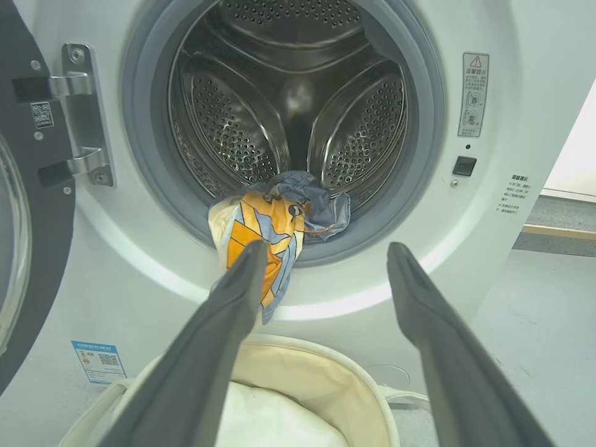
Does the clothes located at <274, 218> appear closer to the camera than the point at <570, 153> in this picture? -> yes
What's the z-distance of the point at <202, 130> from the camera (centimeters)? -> From the viewpoint of this photo, the point at <202, 130> is 65.5 cm away.
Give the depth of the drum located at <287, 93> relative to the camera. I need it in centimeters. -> Looking through the camera, the drum located at <287, 93> is about 61.3 cm away.
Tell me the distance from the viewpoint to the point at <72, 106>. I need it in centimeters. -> The camera sees the point at <72, 106> at a depth of 31.0 cm.
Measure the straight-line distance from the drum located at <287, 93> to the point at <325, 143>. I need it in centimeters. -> Going straight from the drum located at <287, 93> to the point at <325, 143> covers 13.2 cm.
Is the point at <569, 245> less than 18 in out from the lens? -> no
